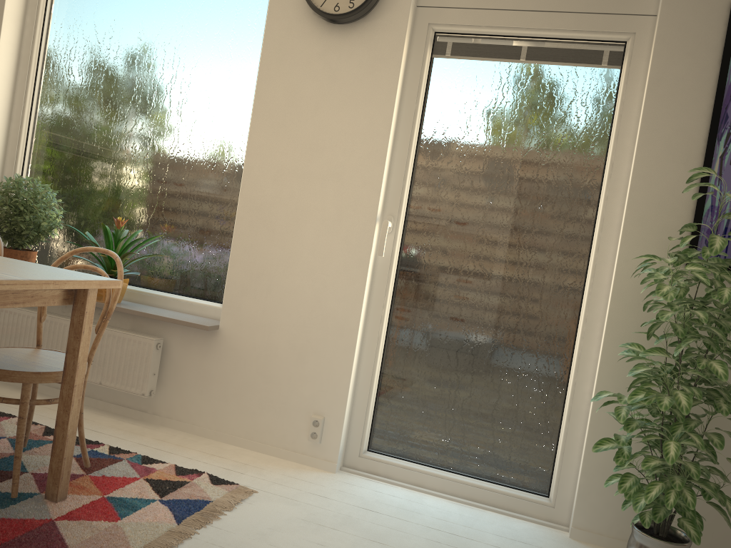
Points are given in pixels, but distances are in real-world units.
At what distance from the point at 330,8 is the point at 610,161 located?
4.42 feet

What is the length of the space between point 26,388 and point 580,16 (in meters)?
2.48

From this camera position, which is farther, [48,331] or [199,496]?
[48,331]

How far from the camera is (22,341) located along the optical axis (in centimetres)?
315

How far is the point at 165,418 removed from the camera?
9.89 feet

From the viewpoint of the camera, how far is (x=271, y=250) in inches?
113

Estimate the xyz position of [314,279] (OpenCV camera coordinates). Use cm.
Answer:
(-23, 4, 281)

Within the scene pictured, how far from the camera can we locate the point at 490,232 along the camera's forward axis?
8.86 feet

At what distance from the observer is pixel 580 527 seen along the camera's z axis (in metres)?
2.46

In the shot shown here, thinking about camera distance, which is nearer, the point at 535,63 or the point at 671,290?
the point at 671,290

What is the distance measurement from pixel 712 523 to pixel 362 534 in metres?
1.29

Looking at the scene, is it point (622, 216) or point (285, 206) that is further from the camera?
point (285, 206)

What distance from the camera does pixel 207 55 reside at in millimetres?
3190

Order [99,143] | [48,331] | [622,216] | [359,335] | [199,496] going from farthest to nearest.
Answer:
[99,143] > [48,331] > [359,335] > [622,216] > [199,496]

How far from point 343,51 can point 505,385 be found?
1609mm

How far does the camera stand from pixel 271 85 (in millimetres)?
2888

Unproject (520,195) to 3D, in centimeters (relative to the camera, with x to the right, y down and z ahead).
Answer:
(65, -31, 267)

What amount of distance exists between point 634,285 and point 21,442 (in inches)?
87.9

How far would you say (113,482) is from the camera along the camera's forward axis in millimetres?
2276

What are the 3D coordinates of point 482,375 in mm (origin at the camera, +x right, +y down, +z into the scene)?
(500, 453, 2698)

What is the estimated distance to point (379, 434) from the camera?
283 cm

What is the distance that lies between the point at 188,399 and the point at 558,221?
6.10 ft

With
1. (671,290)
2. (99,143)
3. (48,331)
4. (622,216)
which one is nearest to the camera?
(671,290)
